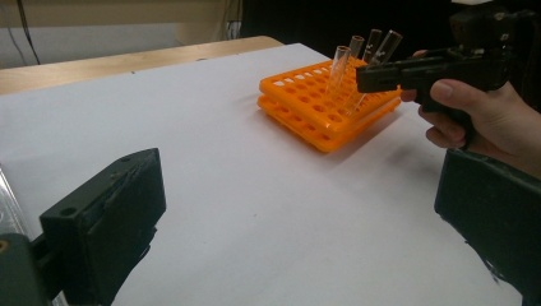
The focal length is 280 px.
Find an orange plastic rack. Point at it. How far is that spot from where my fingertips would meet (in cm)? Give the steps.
Where the fingertips would meet: pixel (294, 157), depth: about 11.2 cm
Orange plastic rack: pixel (320, 115), depth: about 31.3 cm
Forward = object depth - fingertip depth = 31.3 - 11.2 = 20.1 cm
Right of the fingertips: about 4.7 cm
Down from the fingertips: about -4.5 cm
Distance = sqrt(forward^2 + right^2 + down^2) = sqrt(20.1^2 + 4.7^2 + (-4.5)^2) = 21.1 cm
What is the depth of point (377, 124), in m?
0.426
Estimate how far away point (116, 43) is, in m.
1.943
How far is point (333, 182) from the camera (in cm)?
30.6
